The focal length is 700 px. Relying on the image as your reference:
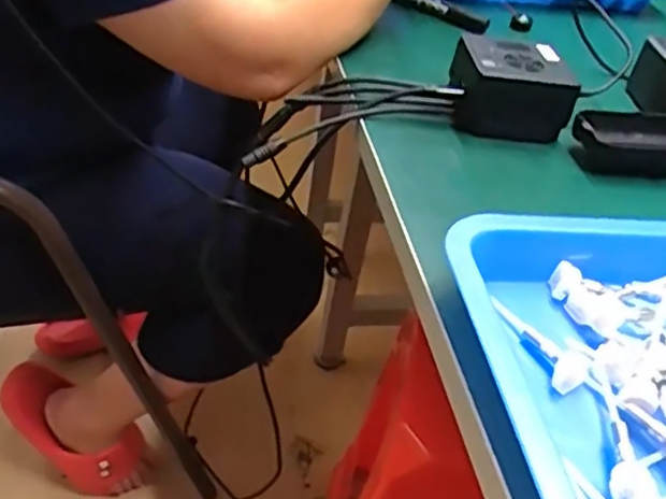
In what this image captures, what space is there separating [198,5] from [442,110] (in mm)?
211

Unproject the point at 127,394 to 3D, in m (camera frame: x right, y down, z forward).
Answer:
(-0.277, 0.194, 0.947)

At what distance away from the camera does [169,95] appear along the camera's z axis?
79.9 centimetres

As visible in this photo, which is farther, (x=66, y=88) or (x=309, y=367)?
(x=309, y=367)

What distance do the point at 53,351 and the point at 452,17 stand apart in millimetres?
969

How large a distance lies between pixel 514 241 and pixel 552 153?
0.558 feet

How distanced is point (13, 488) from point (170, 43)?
0.798 meters

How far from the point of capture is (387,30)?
65.4 cm

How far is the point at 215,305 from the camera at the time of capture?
828 millimetres

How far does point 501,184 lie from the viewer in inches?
18.92

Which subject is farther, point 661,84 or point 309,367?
point 309,367

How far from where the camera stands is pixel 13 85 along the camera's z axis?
696 mm

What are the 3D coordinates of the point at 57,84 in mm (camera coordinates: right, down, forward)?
(-270, -161, 689)

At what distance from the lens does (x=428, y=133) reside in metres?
0.514

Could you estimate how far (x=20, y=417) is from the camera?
1013 millimetres

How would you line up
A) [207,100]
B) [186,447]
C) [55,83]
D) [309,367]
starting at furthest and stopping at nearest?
1. [309,367]
2. [186,447]
3. [207,100]
4. [55,83]

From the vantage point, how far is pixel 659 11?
812 millimetres

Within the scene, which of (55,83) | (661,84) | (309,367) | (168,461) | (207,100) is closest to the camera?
(661,84)

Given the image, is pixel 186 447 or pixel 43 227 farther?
pixel 186 447

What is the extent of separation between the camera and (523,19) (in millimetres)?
704

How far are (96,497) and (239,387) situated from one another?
27.5 centimetres

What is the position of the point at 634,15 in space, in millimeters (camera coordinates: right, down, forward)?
(348, -270, 815)

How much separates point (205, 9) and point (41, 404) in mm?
695
